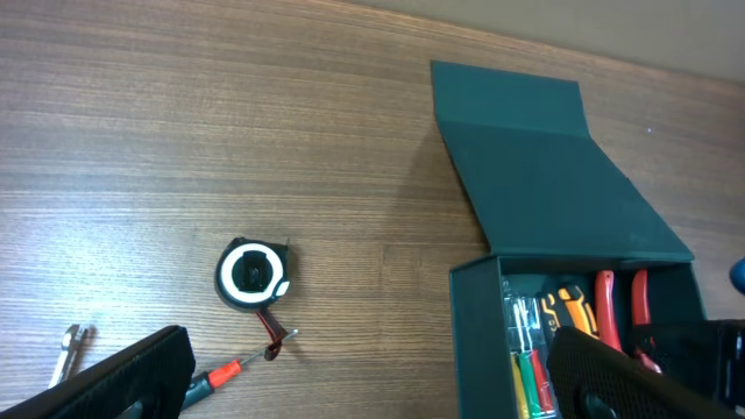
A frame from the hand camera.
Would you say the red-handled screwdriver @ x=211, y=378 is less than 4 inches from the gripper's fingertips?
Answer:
No
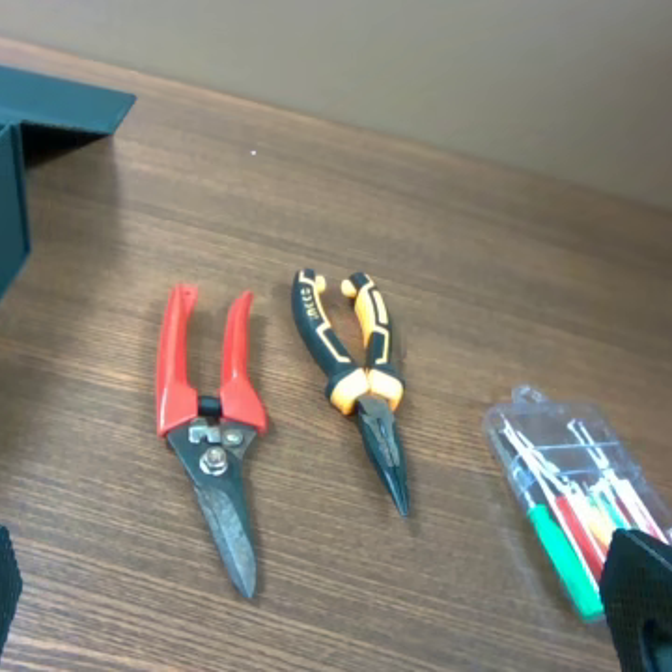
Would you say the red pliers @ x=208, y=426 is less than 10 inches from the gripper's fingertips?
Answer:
Yes
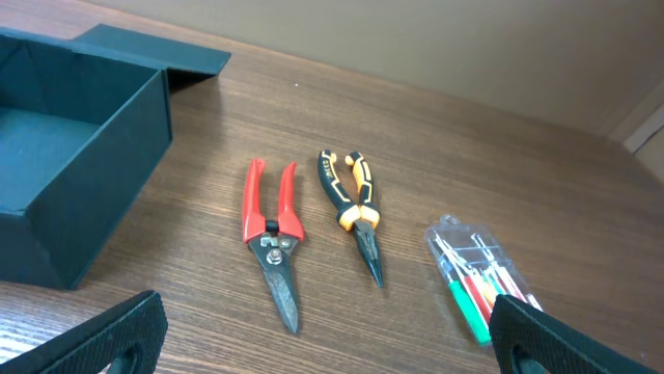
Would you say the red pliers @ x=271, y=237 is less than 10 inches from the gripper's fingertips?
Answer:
Yes
